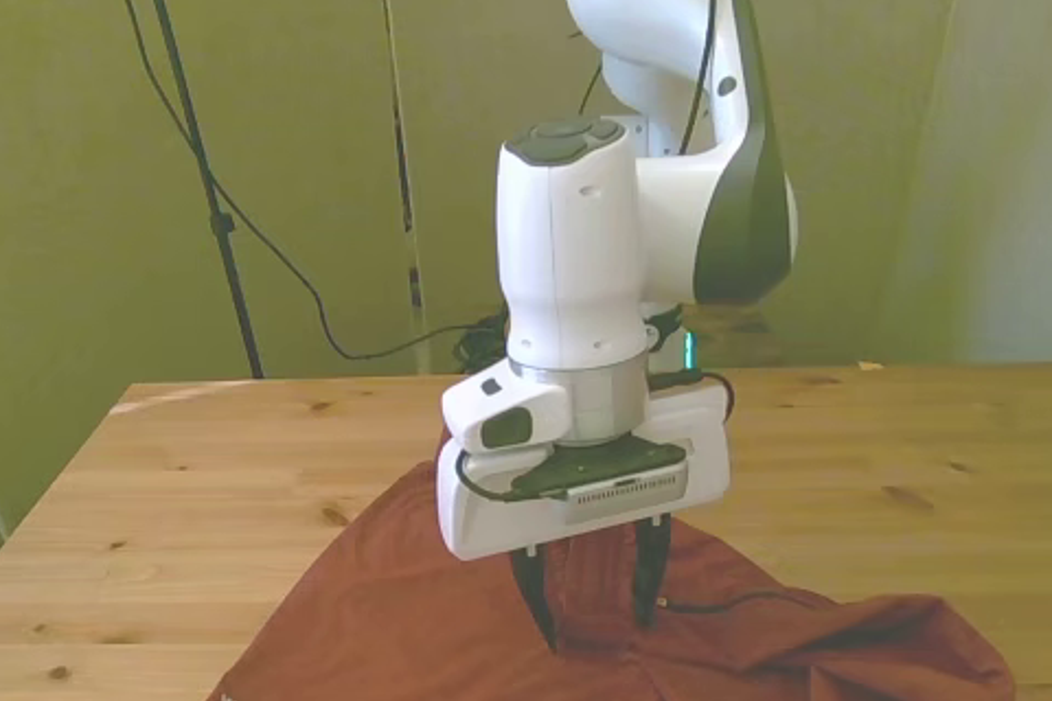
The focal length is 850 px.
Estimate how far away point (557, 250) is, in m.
0.47
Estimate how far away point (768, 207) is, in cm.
51.5
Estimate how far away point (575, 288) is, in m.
0.48
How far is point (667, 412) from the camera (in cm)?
55.2
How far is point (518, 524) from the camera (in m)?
0.55
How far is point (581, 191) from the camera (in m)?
0.46
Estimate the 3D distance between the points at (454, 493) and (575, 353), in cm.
11.5
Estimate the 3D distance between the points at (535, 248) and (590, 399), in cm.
9.4
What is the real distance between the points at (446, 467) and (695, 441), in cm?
16.7
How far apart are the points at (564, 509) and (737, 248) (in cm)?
19.5
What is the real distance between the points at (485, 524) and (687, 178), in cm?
25.1
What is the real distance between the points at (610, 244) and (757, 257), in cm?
10.8
